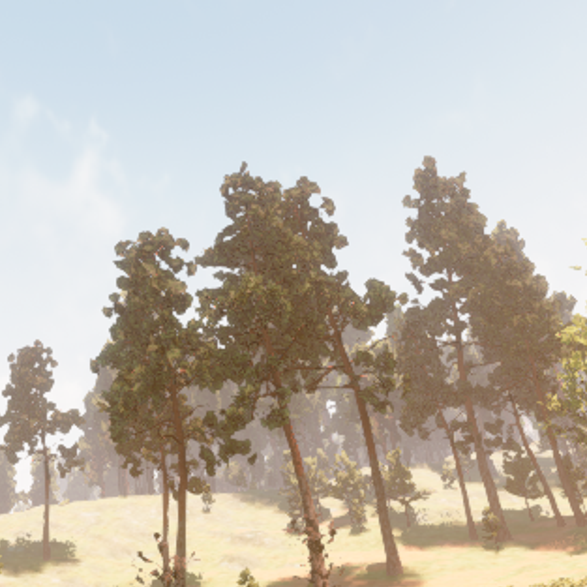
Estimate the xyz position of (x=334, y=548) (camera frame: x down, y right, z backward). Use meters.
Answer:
(27.68, 4.64, -66.10)

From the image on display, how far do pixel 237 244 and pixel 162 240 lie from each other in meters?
6.65

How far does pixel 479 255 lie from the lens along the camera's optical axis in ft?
217

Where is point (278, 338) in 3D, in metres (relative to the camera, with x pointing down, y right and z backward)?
(3.93, -1.21, -53.13)

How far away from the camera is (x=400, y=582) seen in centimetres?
4678

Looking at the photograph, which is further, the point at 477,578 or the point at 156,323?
the point at 156,323

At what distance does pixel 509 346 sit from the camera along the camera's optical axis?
60200mm

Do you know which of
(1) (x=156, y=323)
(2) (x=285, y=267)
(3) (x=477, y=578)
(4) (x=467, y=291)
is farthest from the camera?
(4) (x=467, y=291)

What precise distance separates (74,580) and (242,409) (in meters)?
34.5

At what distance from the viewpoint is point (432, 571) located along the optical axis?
160 ft

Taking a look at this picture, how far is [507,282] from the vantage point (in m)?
61.9

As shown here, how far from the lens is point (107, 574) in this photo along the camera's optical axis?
2527 inches

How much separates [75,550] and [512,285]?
58.0 m

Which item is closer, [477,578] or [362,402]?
[477,578]

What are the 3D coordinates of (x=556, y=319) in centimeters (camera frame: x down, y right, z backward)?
(268, 2720, -6120)

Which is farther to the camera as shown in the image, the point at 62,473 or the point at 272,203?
the point at 62,473

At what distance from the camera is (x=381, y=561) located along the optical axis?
5496 cm

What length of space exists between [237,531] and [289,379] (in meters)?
30.4

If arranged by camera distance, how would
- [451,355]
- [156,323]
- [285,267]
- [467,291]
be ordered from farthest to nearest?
[451,355] > [467,291] > [285,267] > [156,323]

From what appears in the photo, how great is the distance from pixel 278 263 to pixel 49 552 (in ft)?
142

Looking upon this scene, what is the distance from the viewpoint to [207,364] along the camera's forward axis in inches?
1718

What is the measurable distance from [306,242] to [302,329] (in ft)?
32.1

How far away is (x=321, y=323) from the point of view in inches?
1944
